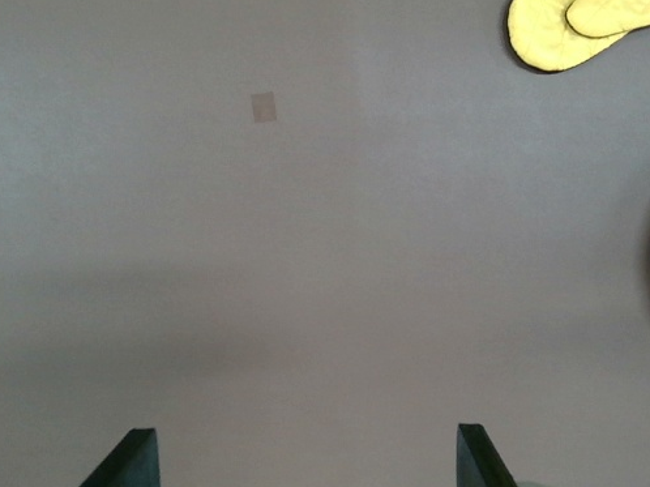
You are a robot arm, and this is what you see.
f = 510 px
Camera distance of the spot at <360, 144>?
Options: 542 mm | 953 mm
542 mm
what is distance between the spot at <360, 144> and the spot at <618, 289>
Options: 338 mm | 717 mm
338 mm
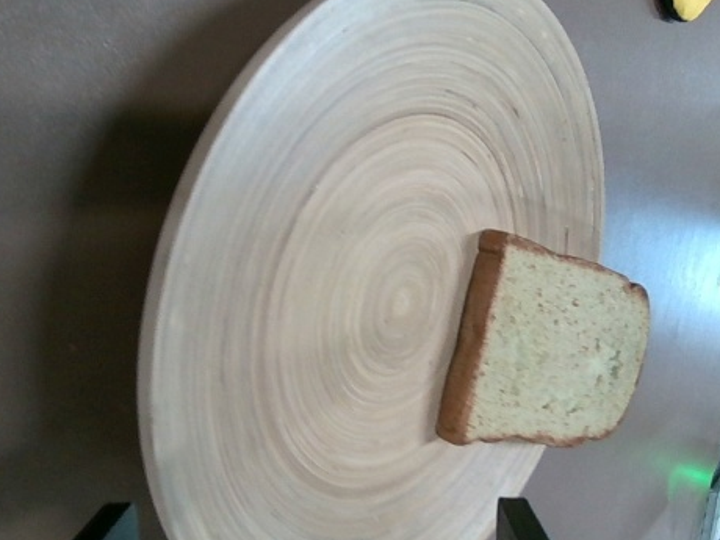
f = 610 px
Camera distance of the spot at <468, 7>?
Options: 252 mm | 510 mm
252 mm
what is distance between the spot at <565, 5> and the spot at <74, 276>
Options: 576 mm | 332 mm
332 mm
